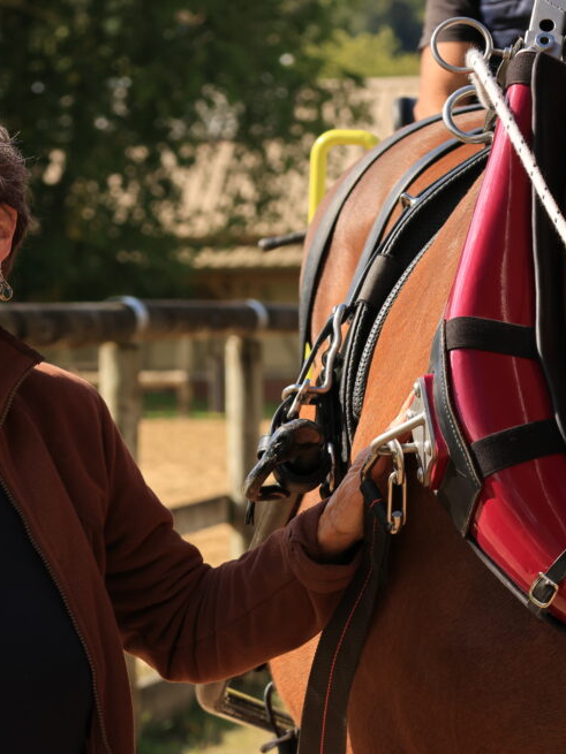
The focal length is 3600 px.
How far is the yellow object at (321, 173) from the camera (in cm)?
377.9
